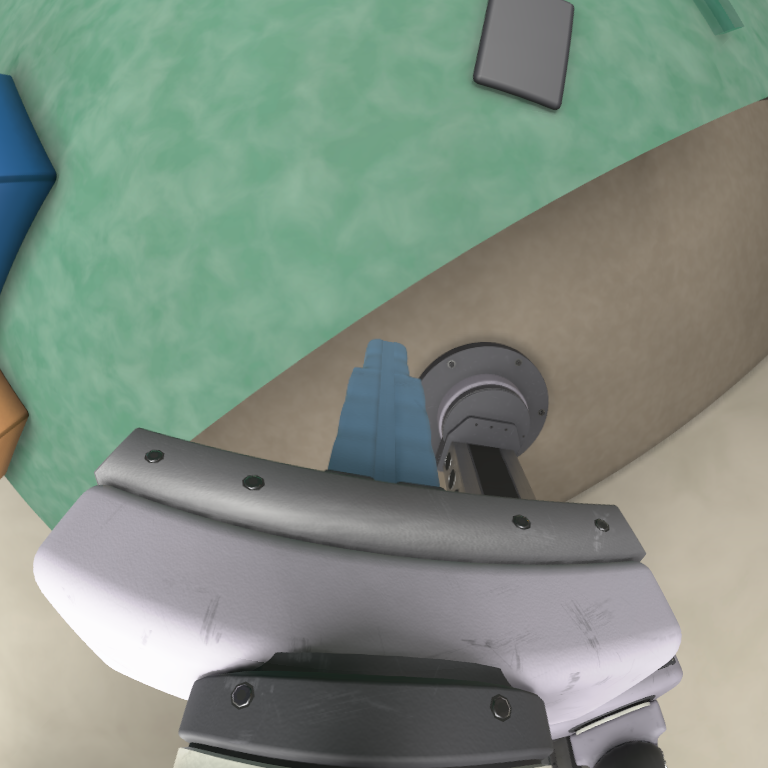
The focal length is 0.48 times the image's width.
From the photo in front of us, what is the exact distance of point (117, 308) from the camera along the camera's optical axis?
0.336 meters

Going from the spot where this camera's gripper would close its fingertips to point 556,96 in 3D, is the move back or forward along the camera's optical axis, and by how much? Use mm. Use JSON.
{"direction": "forward", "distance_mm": 23}

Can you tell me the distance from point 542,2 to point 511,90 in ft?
0.390

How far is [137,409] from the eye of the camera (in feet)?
1.284

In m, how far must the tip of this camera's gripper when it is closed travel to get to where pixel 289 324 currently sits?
0.170

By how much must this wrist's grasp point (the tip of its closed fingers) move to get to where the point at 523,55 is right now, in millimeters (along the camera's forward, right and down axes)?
(7, 124, -279)

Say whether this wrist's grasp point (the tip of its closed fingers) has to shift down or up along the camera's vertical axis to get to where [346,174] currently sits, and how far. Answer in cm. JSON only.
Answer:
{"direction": "up", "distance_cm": 17.1}

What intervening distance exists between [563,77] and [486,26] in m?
0.084

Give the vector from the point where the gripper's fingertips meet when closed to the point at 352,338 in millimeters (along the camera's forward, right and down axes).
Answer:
(914, -97, -127)

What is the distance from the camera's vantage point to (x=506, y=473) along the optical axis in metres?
0.978

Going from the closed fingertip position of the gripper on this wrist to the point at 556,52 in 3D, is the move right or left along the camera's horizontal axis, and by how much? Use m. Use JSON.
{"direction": "right", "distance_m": 0.157}

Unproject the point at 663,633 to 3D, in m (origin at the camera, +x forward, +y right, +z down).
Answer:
(0.045, 0.055, 0.049)

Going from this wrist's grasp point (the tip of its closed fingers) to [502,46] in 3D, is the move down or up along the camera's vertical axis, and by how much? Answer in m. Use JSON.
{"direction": "up", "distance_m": 0.284}

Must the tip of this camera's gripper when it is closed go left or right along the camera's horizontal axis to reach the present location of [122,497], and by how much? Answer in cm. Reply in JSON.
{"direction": "left", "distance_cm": 5.0}

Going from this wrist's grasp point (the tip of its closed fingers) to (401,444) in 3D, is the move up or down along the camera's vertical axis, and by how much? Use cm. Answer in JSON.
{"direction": "down", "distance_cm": 3.2}

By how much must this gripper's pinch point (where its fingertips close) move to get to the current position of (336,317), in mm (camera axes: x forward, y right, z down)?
(133, -45, -50)

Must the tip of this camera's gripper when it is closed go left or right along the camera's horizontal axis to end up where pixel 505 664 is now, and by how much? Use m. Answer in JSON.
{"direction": "right", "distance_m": 0.018}

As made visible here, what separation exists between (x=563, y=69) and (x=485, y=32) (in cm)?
7.8

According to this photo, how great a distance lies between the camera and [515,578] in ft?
0.191

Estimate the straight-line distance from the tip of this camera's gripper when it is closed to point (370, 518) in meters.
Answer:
0.145
